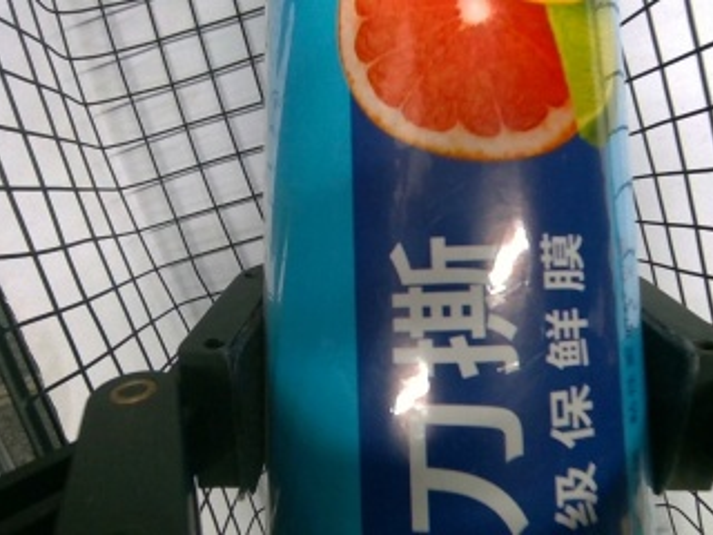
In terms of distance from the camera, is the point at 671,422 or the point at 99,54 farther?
the point at 99,54

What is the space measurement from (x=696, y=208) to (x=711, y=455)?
0.12 m

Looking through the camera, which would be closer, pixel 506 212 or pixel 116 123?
pixel 506 212

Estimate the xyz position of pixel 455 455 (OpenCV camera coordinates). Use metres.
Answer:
(0.012, 0.023, 0.058)

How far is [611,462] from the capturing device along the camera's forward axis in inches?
2.33

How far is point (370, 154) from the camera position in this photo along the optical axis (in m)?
0.06

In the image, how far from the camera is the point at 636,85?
151 mm

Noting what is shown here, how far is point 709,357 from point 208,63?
5.95 inches

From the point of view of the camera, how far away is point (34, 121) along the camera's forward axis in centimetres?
15.3

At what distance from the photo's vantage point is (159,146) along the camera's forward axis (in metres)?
0.16

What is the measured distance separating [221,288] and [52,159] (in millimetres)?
65

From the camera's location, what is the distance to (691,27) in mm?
143

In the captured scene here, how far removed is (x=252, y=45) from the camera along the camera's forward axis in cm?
15.2

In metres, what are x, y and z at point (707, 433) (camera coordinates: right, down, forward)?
(0.051, 0.024, 0.067)

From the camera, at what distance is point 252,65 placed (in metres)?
0.15

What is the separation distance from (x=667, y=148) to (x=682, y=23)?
3.8 cm
